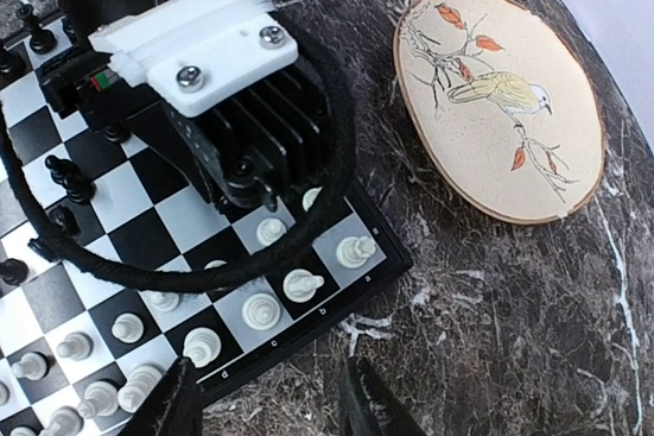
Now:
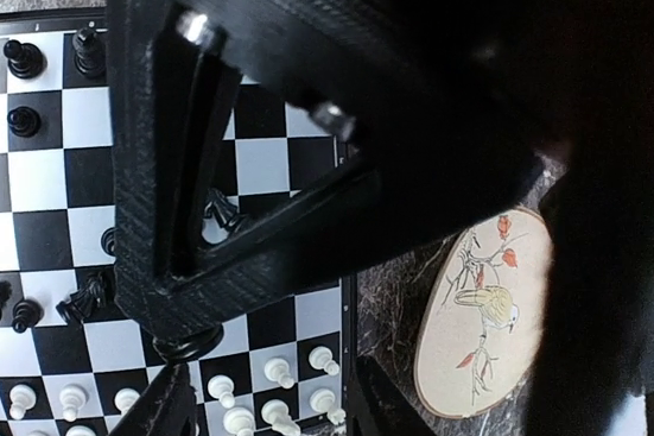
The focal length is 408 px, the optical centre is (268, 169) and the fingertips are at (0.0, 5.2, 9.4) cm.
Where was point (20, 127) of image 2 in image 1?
out of view
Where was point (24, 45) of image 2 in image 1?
out of view
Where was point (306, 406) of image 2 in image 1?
[337, 265]
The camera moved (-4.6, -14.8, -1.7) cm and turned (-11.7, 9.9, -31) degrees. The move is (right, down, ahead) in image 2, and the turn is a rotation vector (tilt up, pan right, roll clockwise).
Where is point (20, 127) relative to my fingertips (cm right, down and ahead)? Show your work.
Match in image 1: out of view, so can't triangulate
Depth ≈ 17.9 cm
Right of the camera ≈ -12.5 cm
Down from the camera ≈ -2.1 cm
Offset = (right, down, depth) - fingertips = (-12.5, -2.1, 17.9) - (0.0, 5.2, 9.4) = (-12.5, -7.3, 8.5) cm
Would closing now pinch that exact spot? no
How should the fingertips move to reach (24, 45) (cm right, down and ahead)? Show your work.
Match in image 1: out of view, so can't triangulate
Depth ≈ 17.7 cm
Right of the camera ≈ -12.6 cm
Down from the camera ≈ -6.4 cm
Offset = (right, down, depth) - fingertips = (-12.6, -6.4, 17.7) - (0.0, 5.2, 9.4) = (-12.6, -11.6, 8.3) cm
Would closing now pinch that exact spot? no
